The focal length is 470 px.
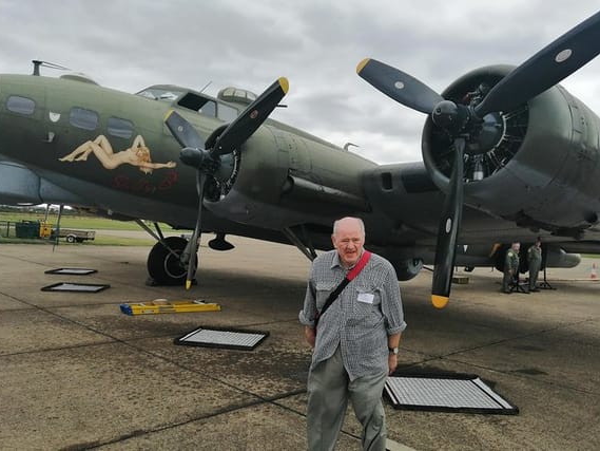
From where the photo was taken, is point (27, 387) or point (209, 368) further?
point (209, 368)

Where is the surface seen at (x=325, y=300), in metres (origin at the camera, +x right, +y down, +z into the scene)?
(0.14, 0.43, 2.68)

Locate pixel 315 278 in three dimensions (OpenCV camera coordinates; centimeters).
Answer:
(9, 31, 273)

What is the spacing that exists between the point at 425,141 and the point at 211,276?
30.6 ft

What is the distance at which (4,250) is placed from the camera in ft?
63.2

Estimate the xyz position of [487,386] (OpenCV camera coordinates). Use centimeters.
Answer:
(188, 160, 472)

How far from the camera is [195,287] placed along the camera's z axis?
11.3 metres

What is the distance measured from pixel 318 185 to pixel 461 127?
3.32 meters

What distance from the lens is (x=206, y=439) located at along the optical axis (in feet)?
10.3

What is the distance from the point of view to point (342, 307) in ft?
8.50

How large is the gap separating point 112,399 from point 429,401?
2657mm

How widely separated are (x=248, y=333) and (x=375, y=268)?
422cm

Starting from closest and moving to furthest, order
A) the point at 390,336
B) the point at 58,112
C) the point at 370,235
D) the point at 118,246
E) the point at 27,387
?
the point at 390,336, the point at 27,387, the point at 58,112, the point at 370,235, the point at 118,246

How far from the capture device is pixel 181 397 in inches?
154

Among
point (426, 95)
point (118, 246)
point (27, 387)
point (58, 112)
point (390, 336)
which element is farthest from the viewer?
point (118, 246)

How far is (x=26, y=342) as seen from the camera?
5408mm

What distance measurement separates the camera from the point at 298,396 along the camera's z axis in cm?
409

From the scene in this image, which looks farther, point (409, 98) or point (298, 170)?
point (298, 170)

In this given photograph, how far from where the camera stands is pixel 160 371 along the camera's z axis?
4.59m

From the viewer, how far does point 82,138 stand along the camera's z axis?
7.88 meters

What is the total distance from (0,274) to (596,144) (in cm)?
1280

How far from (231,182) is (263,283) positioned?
222 inches

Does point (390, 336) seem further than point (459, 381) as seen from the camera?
No
